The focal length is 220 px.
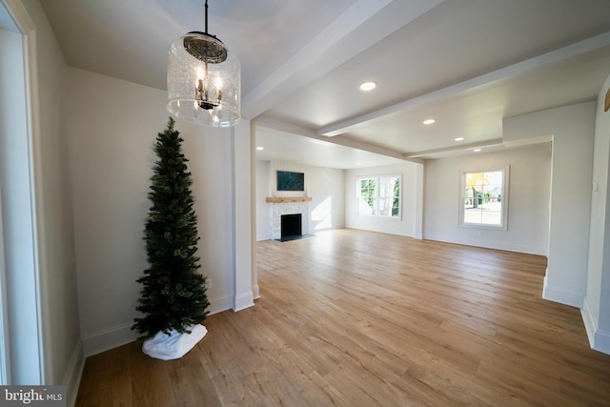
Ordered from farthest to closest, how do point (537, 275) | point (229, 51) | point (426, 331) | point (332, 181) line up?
point (332, 181) > point (537, 275) > point (426, 331) > point (229, 51)

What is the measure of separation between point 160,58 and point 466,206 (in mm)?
7144

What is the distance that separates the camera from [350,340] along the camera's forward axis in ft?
6.59

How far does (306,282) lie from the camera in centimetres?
339

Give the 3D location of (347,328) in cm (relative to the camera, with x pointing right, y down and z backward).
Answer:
(43, 127, -220)

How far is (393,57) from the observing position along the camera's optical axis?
5.59ft

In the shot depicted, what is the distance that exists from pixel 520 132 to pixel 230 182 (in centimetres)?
400

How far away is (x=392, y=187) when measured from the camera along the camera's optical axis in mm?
7699

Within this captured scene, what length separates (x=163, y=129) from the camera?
6.89ft

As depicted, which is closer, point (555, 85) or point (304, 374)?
point (304, 374)

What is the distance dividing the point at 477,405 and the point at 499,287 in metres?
2.54

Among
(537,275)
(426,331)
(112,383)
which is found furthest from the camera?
(537,275)

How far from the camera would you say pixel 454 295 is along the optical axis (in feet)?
9.61

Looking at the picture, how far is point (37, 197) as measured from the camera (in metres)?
1.08

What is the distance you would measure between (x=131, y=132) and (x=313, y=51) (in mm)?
1753

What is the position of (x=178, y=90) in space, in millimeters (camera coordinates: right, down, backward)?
(-673, -604, -1146)

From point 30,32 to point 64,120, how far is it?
2.61ft

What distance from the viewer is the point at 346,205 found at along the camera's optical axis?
9117mm

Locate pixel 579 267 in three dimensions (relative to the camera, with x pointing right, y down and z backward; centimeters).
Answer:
(337, 79, -265)

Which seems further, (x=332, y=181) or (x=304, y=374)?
(x=332, y=181)

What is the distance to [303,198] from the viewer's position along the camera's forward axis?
7.48 meters

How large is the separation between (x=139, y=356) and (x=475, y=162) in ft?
24.6

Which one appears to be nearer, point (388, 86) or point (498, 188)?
point (388, 86)
